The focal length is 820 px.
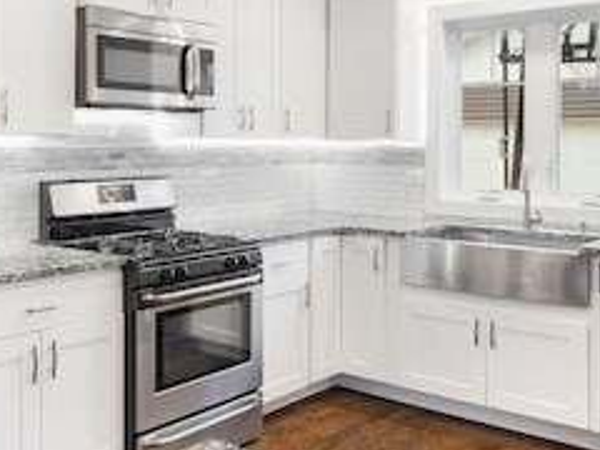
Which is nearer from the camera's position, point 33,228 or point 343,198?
point 33,228

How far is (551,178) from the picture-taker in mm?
4415

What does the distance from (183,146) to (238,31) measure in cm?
67

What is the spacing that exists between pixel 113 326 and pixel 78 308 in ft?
0.59

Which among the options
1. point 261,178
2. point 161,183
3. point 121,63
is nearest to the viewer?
point 121,63

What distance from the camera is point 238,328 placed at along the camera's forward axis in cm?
366

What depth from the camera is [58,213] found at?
3.47 metres

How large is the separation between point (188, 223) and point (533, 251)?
67.4 inches

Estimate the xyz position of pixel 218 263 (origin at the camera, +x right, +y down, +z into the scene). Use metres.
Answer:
(-0.35, 0.16, 3.45)

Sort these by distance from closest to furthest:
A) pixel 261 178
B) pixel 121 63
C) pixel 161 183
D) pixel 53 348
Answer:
pixel 53 348, pixel 121 63, pixel 161 183, pixel 261 178

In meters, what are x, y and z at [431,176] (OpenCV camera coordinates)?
(0.73, -0.29, 4.68)

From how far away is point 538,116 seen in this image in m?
4.44

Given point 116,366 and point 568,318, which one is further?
point 568,318

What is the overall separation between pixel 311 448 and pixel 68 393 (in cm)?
127

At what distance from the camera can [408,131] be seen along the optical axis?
179 inches

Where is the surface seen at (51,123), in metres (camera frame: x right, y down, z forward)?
(-1.00, -0.41, 3.20)

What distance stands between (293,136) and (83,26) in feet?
5.05

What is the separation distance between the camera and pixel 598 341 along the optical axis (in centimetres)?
367

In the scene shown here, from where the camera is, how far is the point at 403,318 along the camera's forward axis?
4.22 m

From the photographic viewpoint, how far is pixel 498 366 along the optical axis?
3.95 metres

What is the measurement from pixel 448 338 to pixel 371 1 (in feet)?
6.13

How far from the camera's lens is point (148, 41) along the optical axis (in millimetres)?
3498
